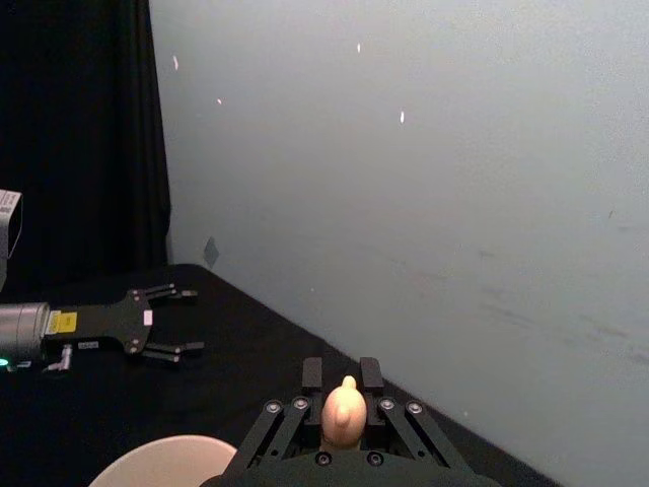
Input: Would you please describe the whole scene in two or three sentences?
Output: A black gripper at the bottom of the view holds a rounded, peach-coloured object with small protruding bumps, next to the rim of a pale round container. Another robotic gripper lies to the left over a black surface. A plain grey wall fills much of the background, with a dark curtain at the left.
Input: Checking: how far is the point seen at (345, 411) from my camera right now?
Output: Approx. 0.133 m
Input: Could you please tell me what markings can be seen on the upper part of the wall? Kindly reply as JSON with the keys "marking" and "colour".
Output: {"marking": "a few small scattered specks", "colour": "white"}
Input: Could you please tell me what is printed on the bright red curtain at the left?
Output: The curtain at the left is actually black, not bright red, and no print is visible on it.
